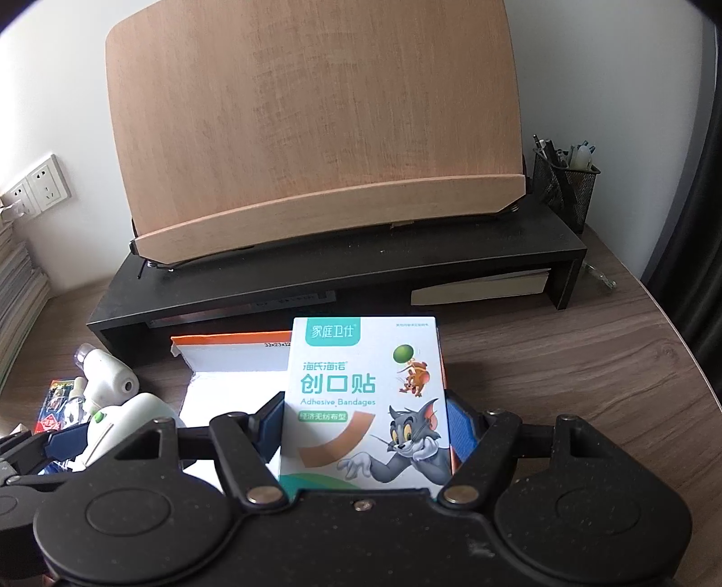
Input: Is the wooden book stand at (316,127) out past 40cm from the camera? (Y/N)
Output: N.
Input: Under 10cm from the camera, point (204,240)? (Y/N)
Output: N.
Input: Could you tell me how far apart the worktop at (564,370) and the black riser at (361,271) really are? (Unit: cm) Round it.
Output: Roughly 19cm.
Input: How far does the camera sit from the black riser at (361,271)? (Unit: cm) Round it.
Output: Roughly 26cm.
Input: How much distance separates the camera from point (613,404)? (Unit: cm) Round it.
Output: Roughly 22cm.
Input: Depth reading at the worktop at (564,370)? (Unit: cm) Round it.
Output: Roughly 25cm.
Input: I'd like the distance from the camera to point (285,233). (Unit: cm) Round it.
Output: Roughly 28cm.
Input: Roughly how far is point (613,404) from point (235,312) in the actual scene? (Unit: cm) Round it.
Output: Roughly 37cm.
